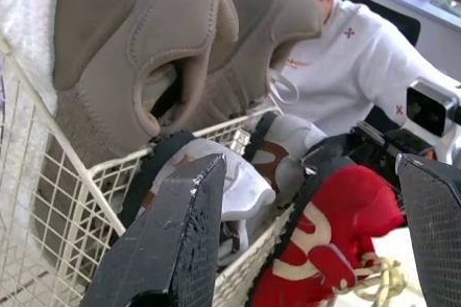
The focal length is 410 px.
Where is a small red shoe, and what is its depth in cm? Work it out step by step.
Pixel: (345, 208)
Edge pixels: (286, 230), (355, 283)
Size in the image = sqrt((355 - 286)**2 + (283 - 230)**2) = 87 px
Physical size ~ 5.9 cm
Depth = focal length * physical size / size in the image = 410 * 5.9 / 87 = 27.8 cm
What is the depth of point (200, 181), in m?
0.08
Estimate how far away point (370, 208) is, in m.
0.27
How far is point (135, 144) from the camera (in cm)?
20.7
